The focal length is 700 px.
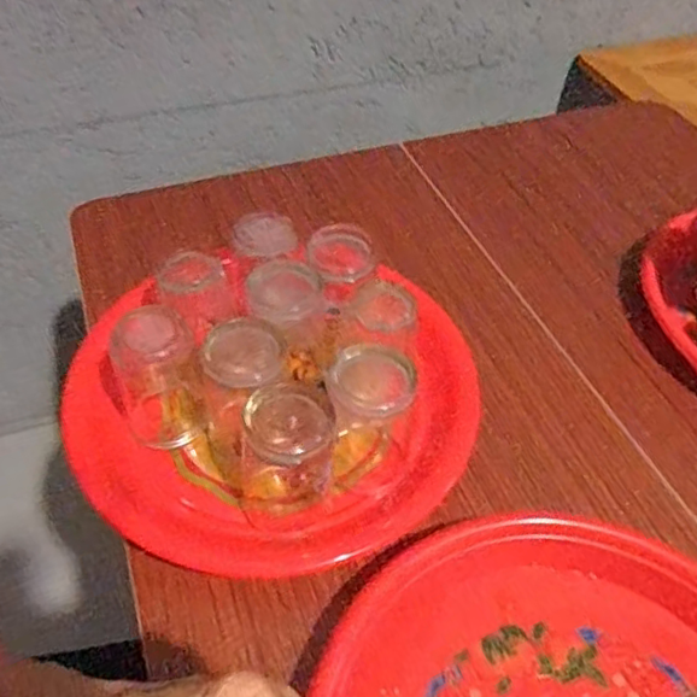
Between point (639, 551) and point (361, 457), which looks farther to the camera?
point (361, 457)

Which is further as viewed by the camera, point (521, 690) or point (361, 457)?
point (361, 457)

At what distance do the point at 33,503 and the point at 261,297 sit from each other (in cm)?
89.0

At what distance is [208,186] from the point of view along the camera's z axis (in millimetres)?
641

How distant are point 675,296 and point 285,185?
0.349 meters

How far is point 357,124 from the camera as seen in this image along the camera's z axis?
0.903 m

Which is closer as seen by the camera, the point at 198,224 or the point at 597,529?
the point at 597,529

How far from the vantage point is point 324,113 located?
87.0cm

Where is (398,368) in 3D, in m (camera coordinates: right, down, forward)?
(0.028, 0.011, 0.398)

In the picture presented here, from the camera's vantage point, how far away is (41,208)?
825 mm

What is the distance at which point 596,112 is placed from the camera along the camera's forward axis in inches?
28.74

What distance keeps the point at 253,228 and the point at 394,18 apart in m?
0.477

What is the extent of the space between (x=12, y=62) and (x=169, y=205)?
0.255 metres

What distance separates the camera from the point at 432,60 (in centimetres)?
87.8

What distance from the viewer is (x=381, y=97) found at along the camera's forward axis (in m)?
0.885

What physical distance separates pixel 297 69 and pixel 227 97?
0.293 ft

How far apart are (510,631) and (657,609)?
3.17 inches

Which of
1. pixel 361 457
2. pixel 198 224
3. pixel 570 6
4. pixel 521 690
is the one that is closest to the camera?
pixel 521 690

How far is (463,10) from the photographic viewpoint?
84.2 cm

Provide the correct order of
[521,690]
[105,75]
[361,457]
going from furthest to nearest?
1. [105,75]
2. [361,457]
3. [521,690]

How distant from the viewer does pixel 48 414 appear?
3.524 ft

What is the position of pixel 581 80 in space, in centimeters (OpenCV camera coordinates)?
(32.5, -37.4, 95.8)

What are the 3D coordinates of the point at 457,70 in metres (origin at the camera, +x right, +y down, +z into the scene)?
(0.144, -0.367, 0.904)
